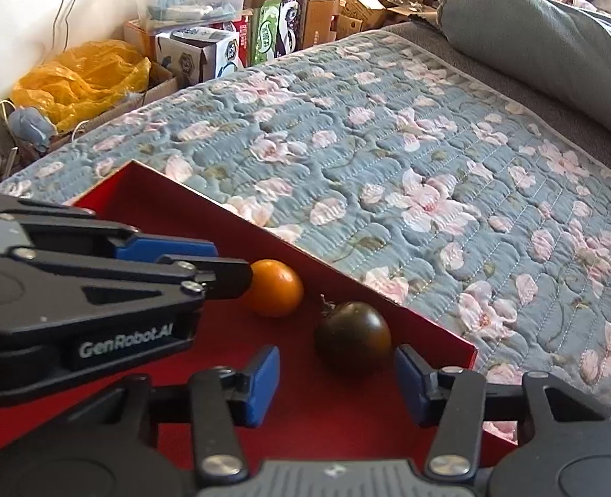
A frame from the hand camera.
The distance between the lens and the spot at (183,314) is 113 millimetres.
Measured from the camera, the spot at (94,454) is 54 millimetres away.
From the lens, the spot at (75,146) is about 303 millimetres away.
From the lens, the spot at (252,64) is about 1280 millimetres away.
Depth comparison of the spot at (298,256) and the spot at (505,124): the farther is the spot at (505,124).
